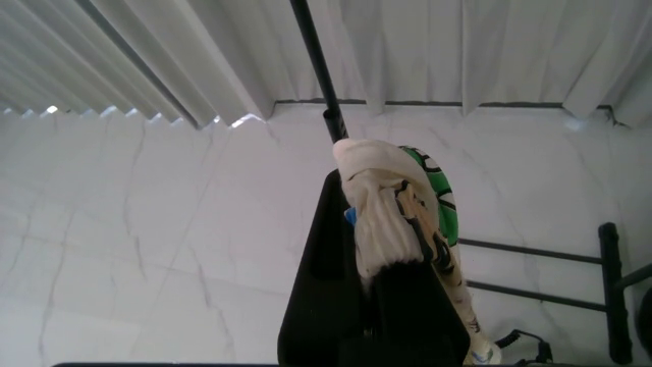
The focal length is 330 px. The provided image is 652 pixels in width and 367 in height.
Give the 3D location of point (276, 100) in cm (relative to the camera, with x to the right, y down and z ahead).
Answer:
(-23.9, -43.1, 168.9)

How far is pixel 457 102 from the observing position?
1410mm

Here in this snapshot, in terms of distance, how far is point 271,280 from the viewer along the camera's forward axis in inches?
49.56

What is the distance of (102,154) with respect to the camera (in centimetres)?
184.4

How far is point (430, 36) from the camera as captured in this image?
1.22m

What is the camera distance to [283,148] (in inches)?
61.35

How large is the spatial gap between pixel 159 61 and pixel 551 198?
1.62 metres

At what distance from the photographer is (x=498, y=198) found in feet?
3.94

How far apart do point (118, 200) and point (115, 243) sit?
0.24 meters

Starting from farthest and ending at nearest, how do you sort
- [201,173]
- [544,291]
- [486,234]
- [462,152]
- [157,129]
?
[157,129] > [201,173] > [462,152] > [486,234] > [544,291]

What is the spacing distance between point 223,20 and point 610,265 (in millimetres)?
1554

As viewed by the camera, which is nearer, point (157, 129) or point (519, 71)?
point (519, 71)

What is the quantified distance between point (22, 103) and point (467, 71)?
2688mm

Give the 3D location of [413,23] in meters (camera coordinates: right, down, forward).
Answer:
(0.324, -0.584, 1.195)

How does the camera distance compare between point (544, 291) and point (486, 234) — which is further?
point (486, 234)

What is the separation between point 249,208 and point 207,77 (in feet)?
2.01

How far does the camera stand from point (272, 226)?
4.499ft

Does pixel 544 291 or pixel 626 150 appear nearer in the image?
pixel 544 291

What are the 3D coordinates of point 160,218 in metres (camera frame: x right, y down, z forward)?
(-0.756, 0.156, 1.533)

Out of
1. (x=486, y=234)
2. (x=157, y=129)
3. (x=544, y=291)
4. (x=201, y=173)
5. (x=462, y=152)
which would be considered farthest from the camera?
(x=157, y=129)

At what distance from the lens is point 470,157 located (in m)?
1.31

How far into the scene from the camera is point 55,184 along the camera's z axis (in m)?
1.82

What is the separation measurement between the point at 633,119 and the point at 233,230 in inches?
61.52
